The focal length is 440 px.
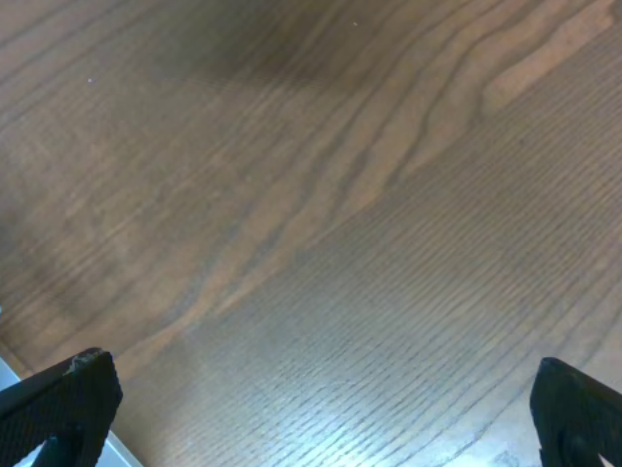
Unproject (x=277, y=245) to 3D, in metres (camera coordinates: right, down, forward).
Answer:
(-0.022, 0.008, 0.289)

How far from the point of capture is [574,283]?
275mm

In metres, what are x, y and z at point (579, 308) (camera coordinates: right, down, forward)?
(0.173, 0.048, 0.274)

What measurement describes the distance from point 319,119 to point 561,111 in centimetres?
15.7

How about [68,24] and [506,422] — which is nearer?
[506,422]

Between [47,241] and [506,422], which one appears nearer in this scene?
[506,422]

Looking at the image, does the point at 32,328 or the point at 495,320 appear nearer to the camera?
the point at 495,320

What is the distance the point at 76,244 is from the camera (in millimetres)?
299

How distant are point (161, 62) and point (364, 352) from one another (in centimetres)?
23.8

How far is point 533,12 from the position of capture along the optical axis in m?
0.277

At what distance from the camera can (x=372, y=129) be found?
285 millimetres

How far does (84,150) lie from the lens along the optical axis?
0.299 meters

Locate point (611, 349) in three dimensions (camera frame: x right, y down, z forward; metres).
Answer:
(0.193, 0.075, 0.273)

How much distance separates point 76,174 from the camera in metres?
0.299

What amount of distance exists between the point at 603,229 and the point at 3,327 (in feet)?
1.341

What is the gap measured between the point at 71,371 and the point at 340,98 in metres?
0.242

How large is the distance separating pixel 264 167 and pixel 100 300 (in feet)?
0.471

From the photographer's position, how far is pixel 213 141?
29.2 cm

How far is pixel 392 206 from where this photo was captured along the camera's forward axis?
28.4 centimetres

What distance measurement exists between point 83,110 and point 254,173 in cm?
12.8

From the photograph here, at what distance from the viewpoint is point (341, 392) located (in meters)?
0.286
